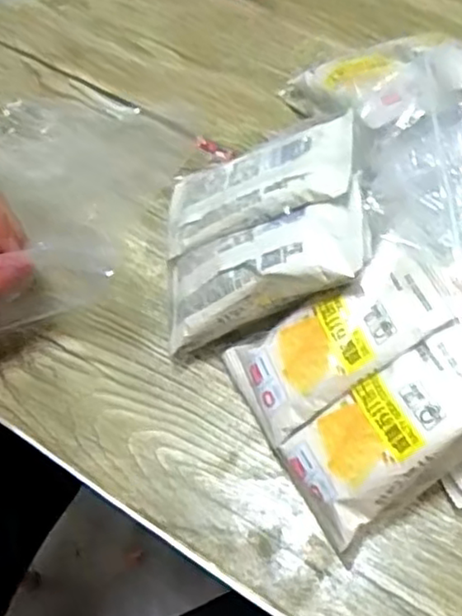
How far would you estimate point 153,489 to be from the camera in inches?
14.43

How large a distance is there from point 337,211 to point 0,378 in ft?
0.73

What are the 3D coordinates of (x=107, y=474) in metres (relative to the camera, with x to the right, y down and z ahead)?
(-0.066, 0.093, 0.375)

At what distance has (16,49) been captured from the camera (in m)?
0.54

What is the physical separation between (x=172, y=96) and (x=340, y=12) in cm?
15.6

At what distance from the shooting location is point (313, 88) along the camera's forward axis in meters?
0.45

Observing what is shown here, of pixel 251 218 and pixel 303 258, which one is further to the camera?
pixel 251 218

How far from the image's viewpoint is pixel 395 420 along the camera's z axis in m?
0.31

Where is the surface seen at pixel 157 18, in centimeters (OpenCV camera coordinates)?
(-5.3, -22.6, 54.4)

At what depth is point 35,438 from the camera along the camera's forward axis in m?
0.39

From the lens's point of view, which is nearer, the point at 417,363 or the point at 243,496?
the point at 417,363

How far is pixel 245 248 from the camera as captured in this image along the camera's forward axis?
0.37 meters

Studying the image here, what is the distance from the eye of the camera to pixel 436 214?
0.33 meters

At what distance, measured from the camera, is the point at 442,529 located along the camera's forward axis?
334mm

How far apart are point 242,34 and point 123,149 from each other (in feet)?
0.48

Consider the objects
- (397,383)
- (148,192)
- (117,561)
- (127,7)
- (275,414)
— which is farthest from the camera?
(117,561)

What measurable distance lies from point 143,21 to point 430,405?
1.301 feet

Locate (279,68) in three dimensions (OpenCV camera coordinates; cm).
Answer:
(4.0, -18.3, 51.3)

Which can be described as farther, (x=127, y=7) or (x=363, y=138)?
(x=127, y=7)

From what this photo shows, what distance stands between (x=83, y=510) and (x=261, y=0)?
0.76 m

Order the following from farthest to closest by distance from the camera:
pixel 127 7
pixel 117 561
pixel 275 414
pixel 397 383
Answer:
pixel 117 561, pixel 127 7, pixel 275 414, pixel 397 383

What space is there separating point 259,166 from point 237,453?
169 mm

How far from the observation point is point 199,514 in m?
0.36
